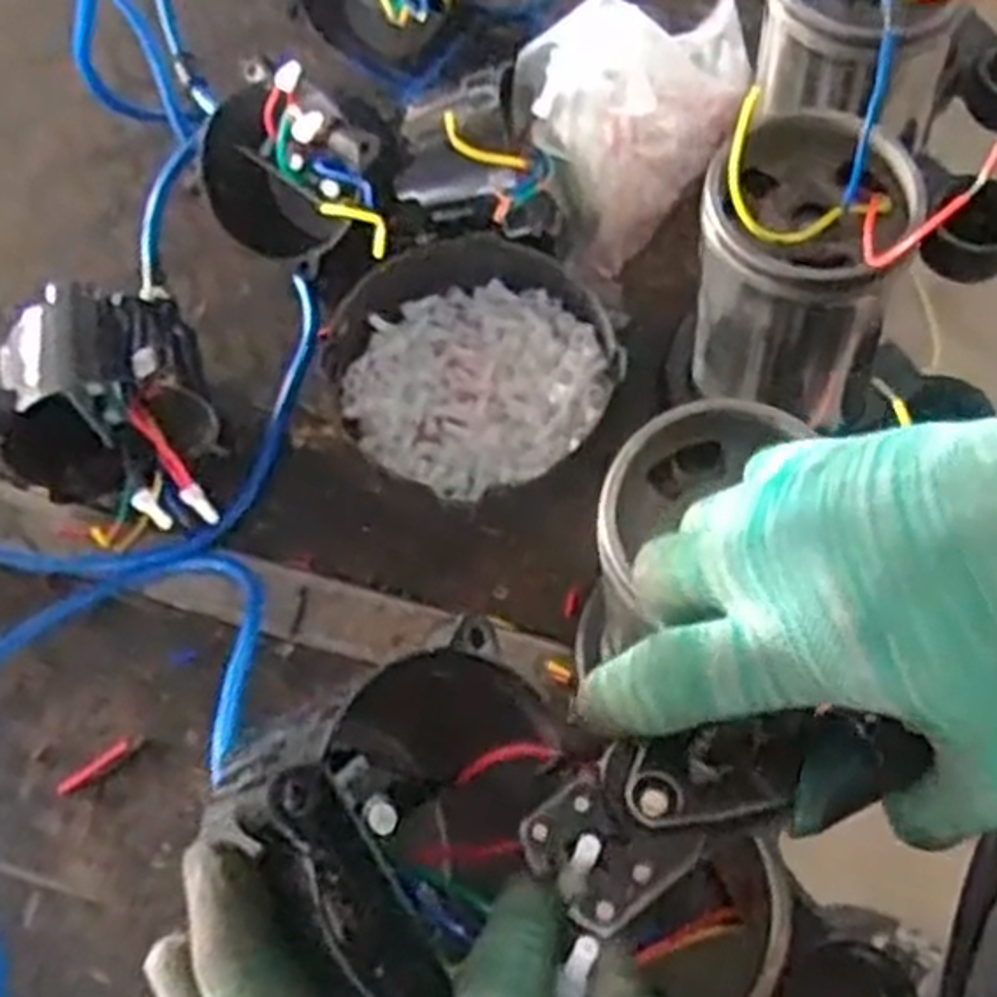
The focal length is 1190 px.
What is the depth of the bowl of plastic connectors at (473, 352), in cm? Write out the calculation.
Endpoints: (324, 364), (621, 364)
True size ≈ 15.7 cm
Apparent size = 621 - 324 = 297 px
Distance from the camera = focal length · true size / apparent size = 1190 · 15.7 / 297 = 62.9 cm
